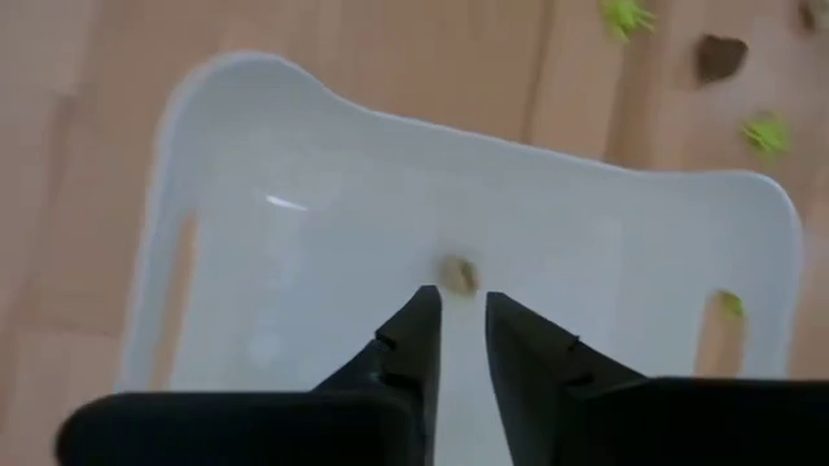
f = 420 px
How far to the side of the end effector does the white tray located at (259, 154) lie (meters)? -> About 0.076 m left, I think.
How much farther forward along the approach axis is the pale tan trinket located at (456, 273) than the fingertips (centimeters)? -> 8.5 cm forward.
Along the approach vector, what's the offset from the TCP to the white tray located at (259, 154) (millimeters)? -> Something like 79 mm.
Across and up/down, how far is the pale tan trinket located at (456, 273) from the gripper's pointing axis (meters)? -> Shift 0.008 m right and 0.029 m down.
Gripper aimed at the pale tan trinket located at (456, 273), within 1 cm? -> no
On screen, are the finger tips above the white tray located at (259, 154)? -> No.
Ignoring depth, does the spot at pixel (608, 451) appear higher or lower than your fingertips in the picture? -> In the picture, the spot at pixel (608, 451) appears lower than the fingertips.
